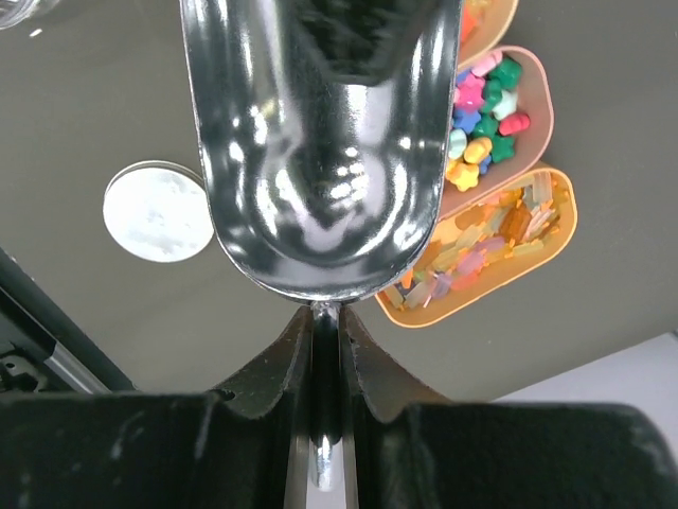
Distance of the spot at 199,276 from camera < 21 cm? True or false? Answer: False
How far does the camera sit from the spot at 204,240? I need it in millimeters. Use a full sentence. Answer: The spot at 204,240 appears at a camera distance of 340 mm.
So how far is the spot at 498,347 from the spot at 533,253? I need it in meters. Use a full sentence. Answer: From the spot at 498,347 to the spot at 533,253 it is 0.165 m.
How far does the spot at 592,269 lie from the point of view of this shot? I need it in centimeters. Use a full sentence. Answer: The range from the camera to the spot at 592,269 is 46.9 cm.
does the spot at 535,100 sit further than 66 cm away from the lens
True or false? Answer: False
